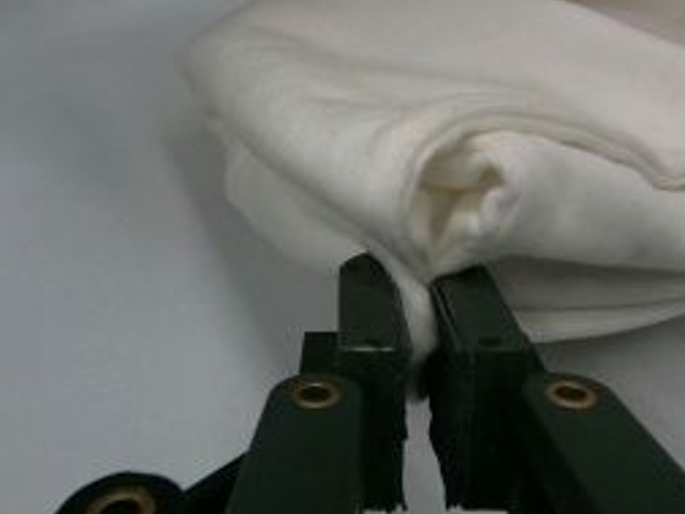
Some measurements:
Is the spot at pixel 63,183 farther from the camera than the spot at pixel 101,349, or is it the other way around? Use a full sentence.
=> Comparing how far the spot at pixel 63,183 and the spot at pixel 101,349 are from the camera, the farther is the spot at pixel 63,183.
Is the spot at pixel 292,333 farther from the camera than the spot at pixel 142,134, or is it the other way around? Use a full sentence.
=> Comparing how far the spot at pixel 292,333 and the spot at pixel 142,134 are from the camera, the farther is the spot at pixel 142,134.
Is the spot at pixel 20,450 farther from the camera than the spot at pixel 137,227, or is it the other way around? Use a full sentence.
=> Comparing how far the spot at pixel 20,450 and the spot at pixel 137,227 are from the camera, the farther is the spot at pixel 137,227.
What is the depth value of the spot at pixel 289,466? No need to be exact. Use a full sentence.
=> The distance between the lens and the spot at pixel 289,466 is 6 centimeters.
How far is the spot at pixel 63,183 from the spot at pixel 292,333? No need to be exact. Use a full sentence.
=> Measured point to point, the spot at pixel 63,183 and the spot at pixel 292,333 are 10 centimeters apart.
